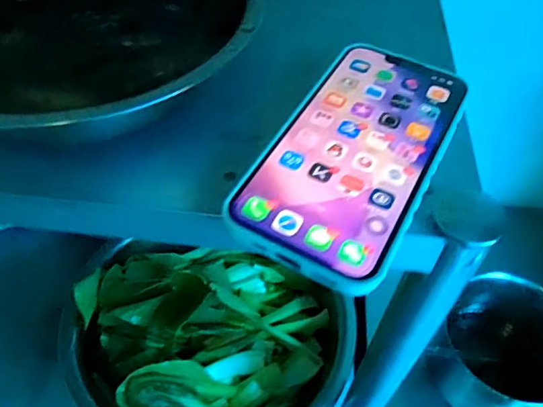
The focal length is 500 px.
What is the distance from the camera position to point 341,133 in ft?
0.806

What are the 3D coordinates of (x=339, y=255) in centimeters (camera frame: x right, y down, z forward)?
(2.7, 2.1, 20.4)

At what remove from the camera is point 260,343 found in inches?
20.40

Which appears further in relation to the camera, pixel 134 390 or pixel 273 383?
pixel 273 383

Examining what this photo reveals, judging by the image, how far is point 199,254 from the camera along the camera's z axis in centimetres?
54.7

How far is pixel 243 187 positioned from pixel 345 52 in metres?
0.113

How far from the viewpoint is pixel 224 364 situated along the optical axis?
1.629 ft

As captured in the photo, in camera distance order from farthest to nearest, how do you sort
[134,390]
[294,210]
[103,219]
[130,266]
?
[130,266] → [134,390] → [103,219] → [294,210]

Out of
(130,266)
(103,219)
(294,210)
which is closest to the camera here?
(294,210)

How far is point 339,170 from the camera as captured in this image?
231mm

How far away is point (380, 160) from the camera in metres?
0.236

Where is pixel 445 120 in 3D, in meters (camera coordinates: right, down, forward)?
(0.087, -0.042, 0.252)

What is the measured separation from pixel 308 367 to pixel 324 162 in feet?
1.082

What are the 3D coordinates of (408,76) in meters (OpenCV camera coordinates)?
(0.075, -0.069, 0.273)

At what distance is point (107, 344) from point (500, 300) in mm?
460

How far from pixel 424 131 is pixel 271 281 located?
1.127ft

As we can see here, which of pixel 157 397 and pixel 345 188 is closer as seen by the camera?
pixel 345 188

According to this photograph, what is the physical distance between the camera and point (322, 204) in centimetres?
21.8

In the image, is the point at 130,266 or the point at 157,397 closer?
the point at 157,397

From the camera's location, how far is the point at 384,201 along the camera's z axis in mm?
221

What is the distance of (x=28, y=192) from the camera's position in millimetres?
241

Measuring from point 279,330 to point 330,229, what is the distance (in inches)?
12.31

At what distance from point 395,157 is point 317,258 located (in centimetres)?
6.8
